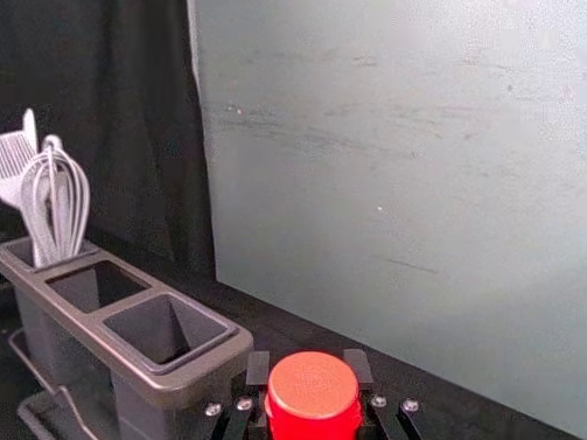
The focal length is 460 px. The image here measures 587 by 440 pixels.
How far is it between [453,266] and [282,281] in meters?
0.378

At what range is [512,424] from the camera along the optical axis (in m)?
0.403

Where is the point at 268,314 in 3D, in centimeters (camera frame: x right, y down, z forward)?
(-2.9, 11.1, 54.5)

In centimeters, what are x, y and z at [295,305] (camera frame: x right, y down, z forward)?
(0.4, 18.1, 99.2)

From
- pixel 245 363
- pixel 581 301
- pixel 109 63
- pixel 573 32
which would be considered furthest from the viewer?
pixel 109 63

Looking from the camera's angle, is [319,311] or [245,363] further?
[319,311]

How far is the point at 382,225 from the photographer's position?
799 millimetres

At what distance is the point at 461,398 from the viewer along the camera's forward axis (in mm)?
431

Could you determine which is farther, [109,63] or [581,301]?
[109,63]

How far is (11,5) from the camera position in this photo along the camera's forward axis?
0.763 metres

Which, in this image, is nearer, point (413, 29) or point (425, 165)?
point (413, 29)

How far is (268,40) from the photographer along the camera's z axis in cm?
82.9

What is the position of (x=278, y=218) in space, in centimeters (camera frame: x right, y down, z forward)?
(-3.2, -0.3, 94.6)

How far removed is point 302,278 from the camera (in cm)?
95.4

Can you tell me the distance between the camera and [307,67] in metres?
0.795

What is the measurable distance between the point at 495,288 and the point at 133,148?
744 millimetres

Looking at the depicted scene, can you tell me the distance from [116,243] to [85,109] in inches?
12.37

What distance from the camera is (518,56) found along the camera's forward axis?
597 mm

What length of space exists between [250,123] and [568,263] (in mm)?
595

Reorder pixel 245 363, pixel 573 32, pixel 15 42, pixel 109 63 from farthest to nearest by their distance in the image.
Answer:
1. pixel 109 63
2. pixel 15 42
3. pixel 573 32
4. pixel 245 363

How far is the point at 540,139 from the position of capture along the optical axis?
0.611 metres

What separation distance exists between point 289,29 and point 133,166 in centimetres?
44.7

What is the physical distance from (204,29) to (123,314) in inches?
31.45
